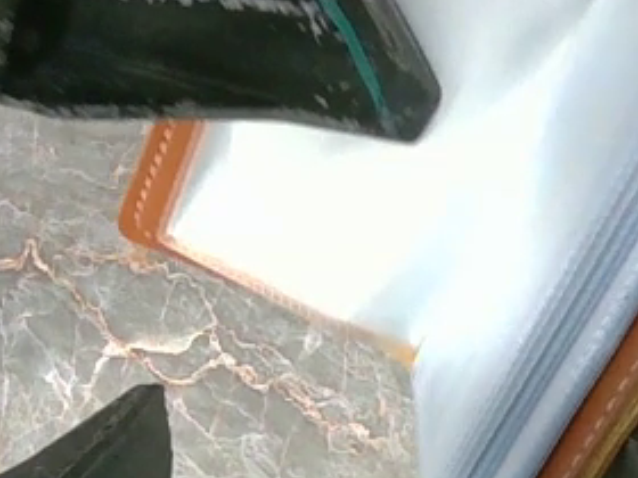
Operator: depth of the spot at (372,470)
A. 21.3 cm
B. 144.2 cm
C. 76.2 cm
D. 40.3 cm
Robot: A
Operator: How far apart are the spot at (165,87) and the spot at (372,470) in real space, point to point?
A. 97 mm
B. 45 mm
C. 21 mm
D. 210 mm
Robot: A
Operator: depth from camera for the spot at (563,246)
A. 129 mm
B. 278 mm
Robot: A
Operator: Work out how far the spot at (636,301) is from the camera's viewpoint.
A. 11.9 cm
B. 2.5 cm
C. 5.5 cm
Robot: A
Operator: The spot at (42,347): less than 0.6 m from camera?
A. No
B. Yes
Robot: B
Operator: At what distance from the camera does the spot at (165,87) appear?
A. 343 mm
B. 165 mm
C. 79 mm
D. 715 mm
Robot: B
